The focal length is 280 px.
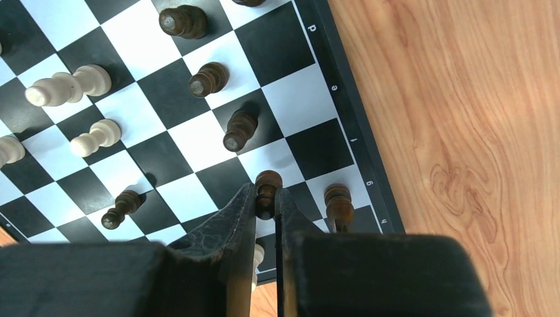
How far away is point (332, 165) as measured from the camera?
0.559ft

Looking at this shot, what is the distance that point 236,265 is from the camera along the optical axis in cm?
8.2

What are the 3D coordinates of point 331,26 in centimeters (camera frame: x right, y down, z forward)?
(2.7, -6.3, 13.8)

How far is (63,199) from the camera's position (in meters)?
0.201

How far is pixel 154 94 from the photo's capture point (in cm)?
16.0

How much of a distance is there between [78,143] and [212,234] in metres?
0.113

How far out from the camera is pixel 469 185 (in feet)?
0.613

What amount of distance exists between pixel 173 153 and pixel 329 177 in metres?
0.098

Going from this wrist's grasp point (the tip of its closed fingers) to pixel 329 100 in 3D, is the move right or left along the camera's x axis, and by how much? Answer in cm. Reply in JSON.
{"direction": "right", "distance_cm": 3.4}

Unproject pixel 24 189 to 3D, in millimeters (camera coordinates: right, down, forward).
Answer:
(-179, 23, 199)

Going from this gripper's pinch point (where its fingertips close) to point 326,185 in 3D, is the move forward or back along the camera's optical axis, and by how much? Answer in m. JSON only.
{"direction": "forward", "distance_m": 0.028}

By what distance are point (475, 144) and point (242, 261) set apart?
163 millimetres

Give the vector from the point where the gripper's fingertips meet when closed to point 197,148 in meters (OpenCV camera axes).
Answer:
(-0.043, -0.023, 0.024)

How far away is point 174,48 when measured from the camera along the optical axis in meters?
0.148

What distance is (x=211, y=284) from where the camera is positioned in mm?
54

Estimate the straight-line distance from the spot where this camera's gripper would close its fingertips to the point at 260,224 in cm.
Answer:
5.5

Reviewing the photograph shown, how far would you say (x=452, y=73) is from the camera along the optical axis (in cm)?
15.7

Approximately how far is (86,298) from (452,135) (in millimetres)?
194

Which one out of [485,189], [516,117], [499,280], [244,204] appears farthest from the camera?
[499,280]

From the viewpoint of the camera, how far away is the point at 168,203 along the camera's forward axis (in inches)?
7.63

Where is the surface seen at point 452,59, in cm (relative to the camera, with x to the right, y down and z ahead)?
(9.6, -5.4, 15.4)

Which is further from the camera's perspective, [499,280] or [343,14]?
[499,280]

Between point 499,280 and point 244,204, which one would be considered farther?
point 499,280

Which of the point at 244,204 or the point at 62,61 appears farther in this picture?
the point at 62,61

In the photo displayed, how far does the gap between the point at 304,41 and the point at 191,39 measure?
58 millimetres

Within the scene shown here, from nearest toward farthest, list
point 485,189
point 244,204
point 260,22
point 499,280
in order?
1. point 244,204
2. point 260,22
3. point 485,189
4. point 499,280

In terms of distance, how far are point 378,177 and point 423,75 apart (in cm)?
6.3
